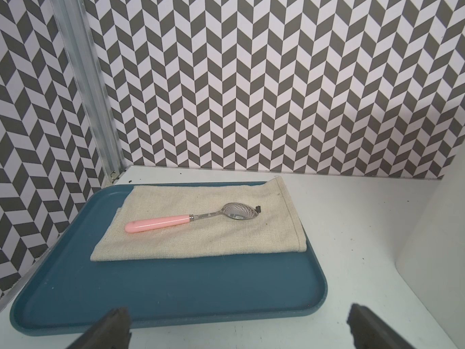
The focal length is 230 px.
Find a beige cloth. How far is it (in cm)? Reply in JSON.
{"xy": [271, 233], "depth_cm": 29.4}
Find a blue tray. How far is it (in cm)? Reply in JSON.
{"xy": [172, 291], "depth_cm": 24.5}
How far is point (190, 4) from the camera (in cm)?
37.4
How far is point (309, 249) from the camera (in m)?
0.288
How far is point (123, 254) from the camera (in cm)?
27.3
